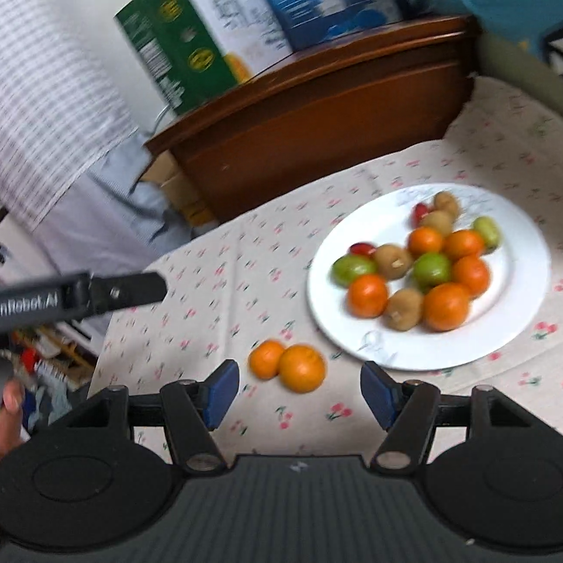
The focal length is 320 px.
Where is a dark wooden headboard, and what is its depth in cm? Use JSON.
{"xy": [351, 100], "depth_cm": 35.9}
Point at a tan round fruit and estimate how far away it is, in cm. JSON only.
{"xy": [402, 313], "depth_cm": 21.1}
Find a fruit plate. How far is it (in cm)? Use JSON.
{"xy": [519, 266], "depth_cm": 20.2}
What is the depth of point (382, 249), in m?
0.25
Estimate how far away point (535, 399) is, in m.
0.15
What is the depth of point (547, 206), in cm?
22.6
